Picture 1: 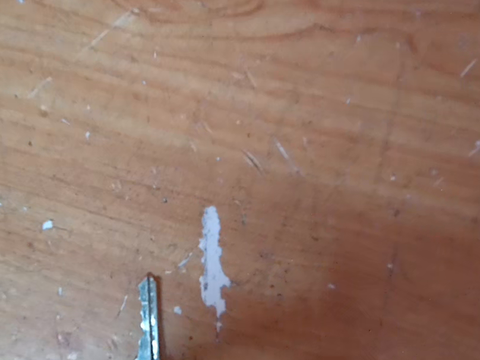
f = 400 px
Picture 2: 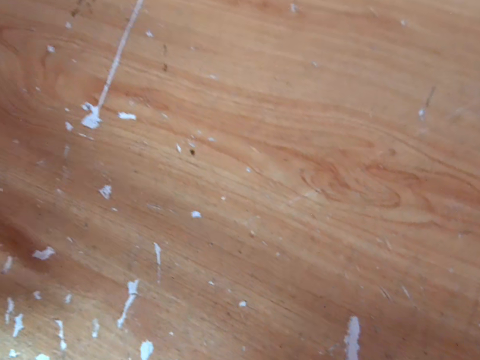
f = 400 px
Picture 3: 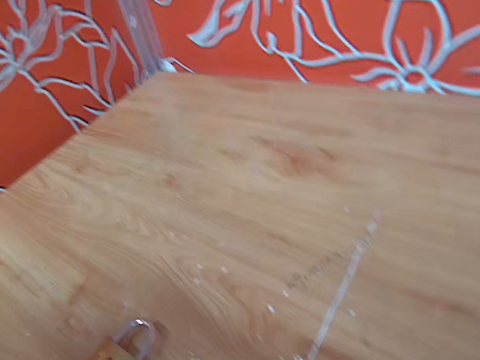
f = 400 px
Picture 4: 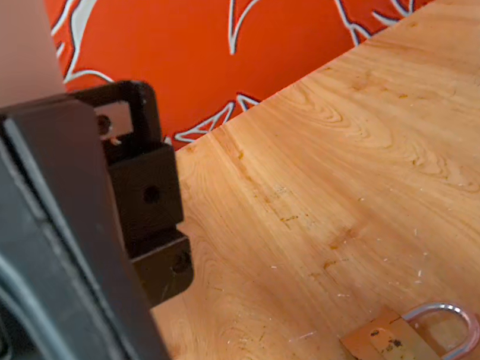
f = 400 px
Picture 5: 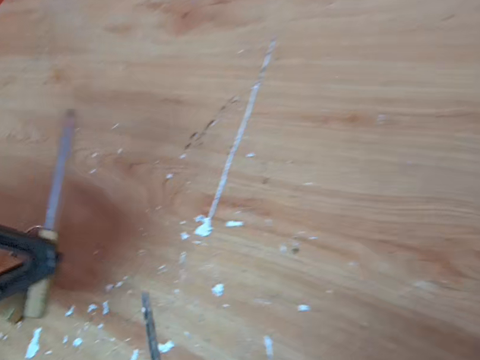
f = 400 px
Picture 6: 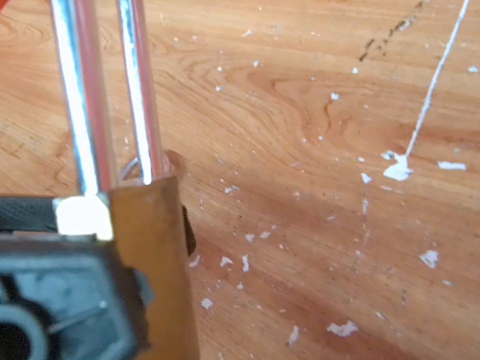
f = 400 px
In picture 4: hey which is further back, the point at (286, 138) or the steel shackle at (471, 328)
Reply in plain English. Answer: Of the point at (286, 138) and the steel shackle at (471, 328), the one with the larger depth is the point at (286, 138).
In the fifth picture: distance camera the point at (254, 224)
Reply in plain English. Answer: The z-distance from the camera to the point at (254, 224) is 25.6 centimetres.
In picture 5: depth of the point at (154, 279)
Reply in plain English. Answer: Relative to the camera, the point at (154, 279) sits at a depth of 25.3 centimetres.
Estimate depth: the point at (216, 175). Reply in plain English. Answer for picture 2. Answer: The distance from the camera to the point at (216, 175) is 20.9 centimetres.
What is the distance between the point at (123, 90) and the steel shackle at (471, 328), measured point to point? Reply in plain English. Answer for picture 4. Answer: The vector from the point at (123, 90) to the steel shackle at (471, 328) has a length of 24.5 centimetres.
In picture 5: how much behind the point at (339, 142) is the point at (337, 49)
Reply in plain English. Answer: Taking the point at (339, 142) as the reference, the point at (337, 49) is farther away by 5.1 centimetres.
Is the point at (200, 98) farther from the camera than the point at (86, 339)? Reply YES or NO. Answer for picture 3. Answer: YES.
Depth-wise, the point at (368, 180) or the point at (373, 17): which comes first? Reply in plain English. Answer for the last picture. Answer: Measured from the camera, the closer of the point at (368, 180) and the point at (373, 17) is the point at (368, 180).
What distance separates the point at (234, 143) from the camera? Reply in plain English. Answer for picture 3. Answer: The point at (234, 143) appears at a camera distance of 55.2 centimetres.
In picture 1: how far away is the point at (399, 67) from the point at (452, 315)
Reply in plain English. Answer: The straight-line distance between the point at (452, 315) and the point at (399, 67) is 6.4 centimetres.
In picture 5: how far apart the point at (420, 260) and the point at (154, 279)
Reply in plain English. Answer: distance from the point at (420, 260) to the point at (154, 279) is roughly 15.2 centimetres
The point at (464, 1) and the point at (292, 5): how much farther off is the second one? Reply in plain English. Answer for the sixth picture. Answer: From the camera, the point at (292, 5) is more distant than the point at (464, 1) by 5.3 centimetres.
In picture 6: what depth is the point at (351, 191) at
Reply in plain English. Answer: The camera sees the point at (351, 191) at a depth of 20.7 centimetres.
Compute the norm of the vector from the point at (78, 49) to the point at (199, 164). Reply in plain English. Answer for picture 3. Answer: The point at (199, 164) lies at a distance from the point at (78, 49) of about 38.3 centimetres.
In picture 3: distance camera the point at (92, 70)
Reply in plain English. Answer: The z-distance from the camera to the point at (92, 70) is 76.5 centimetres.
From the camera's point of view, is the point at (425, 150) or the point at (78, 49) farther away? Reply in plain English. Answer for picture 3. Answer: In terms of distance to the camera, between the point at (78, 49) and the point at (425, 150) the larger belongs to the point at (78, 49).
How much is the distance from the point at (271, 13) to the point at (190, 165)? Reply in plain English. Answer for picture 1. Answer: In the real scene, the point at (271, 13) and the point at (190, 165) are separated by 4.6 centimetres, point to point.
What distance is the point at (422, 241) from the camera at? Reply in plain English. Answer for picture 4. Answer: The distance between the lens and the point at (422, 241) is 32.5 centimetres.
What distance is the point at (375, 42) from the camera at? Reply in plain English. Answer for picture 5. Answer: From the lens, the point at (375, 42) is about 31.6 centimetres away.
